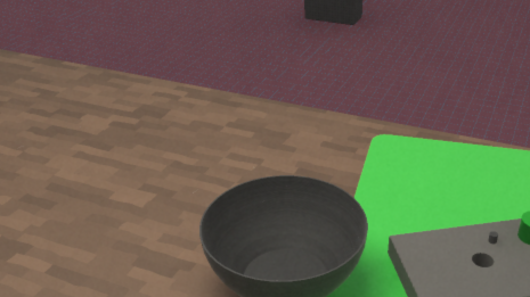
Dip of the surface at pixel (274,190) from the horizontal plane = 77 deg
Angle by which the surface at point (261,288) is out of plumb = 9 deg
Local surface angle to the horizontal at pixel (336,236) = 57 deg
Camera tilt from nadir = 58 deg
